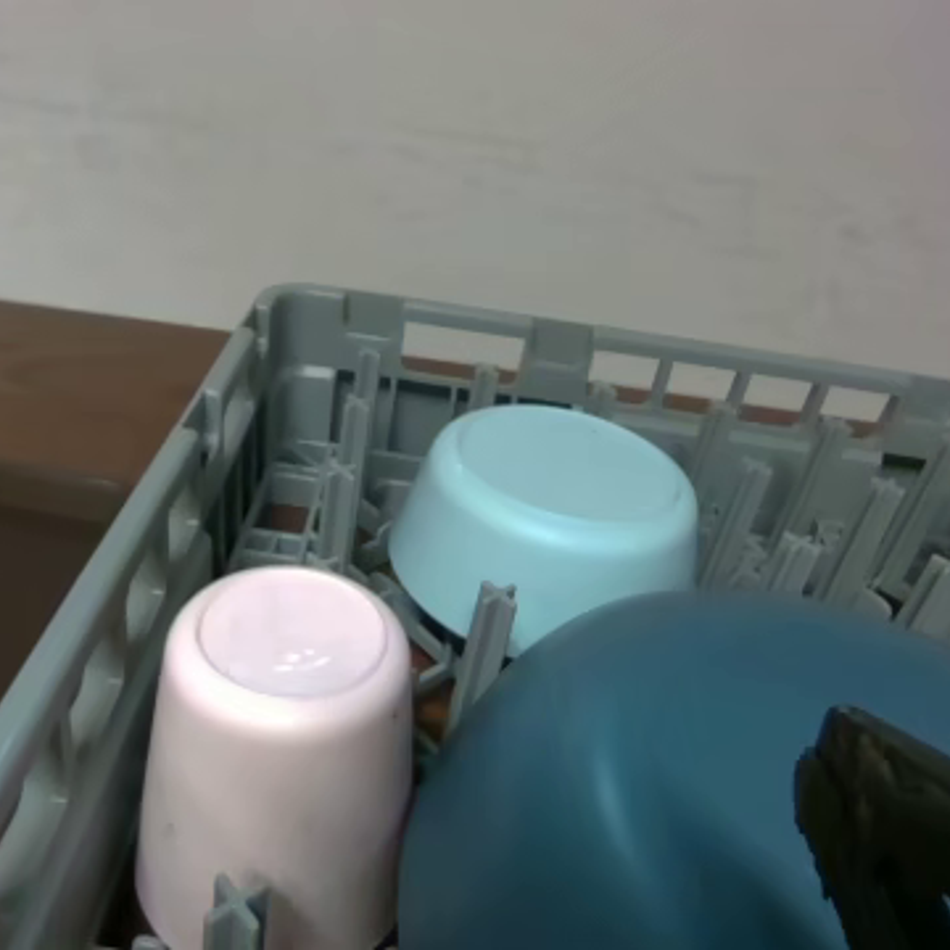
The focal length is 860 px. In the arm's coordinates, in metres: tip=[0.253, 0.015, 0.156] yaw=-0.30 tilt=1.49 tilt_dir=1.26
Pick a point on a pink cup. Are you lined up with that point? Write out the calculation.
Pink cup: pixel (281, 748)
Where the gripper would land if lowered vertically: below the image
Gap right in the image ≈ -0.013 m
Gap up in the image ≈ 0.062 m
Image right, in the arm's axes = (cos(yaw), sin(yaw)) = (cos(-0.30), sin(-0.30)) = (0.955, -0.296)
Image up, in the arm's axes = (-sin(yaw), cos(yaw)) = (0.296, 0.955)
Move = gap right * image right + gap up * image up = -0.013 * (0.955, -0.296) + 0.062 * (0.296, 0.955) = (0.006, 0.063) m
New position = tip + move = (0.253, 0.015) + (0.006, 0.063) = (0.259, 0.078) m
Length of the move = sqrt(0.006^2 + 0.063^2) = 0.063 m
Lined up (within 0.02 m)? 0.063 >= 0.02, so no
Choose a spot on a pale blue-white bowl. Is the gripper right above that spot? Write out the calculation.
Pale blue-white bowl: pixel (550, 510)
Where the gripper would land if lowered vertically: below the image
Gap right in the image ≈ 0.065 m
Gap up in the image ≈ 0.174 m
Image right, in the arm's axes = (cos(yaw), sin(yaw)) = (cos(-0.30), sin(-0.30)) = (0.955, -0.296)
Image up, in the arm's axes = (-sin(yaw), cos(yaw)) = (0.296, 0.955)
Move = gap right * image right + gap up * image up = 0.065 * (0.955, -0.296) + 0.174 * (0.296, 0.955) = (0.114, 0.147) m
New position = tip + move = (0.253, 0.015) + (0.114, 0.147) = (0.367, 0.162) m
Length of the move = sqrt(0.114^2 + 0.147^2) = 0.186 m
Lined up (within 0.02 m)? 0.186 >= 0.02, so no
